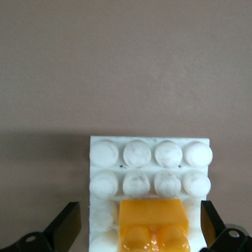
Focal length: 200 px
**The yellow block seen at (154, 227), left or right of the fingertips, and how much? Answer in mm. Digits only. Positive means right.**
10

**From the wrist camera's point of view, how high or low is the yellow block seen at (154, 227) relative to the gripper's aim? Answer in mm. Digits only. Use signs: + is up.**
-22

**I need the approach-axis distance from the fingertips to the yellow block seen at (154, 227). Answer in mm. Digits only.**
6

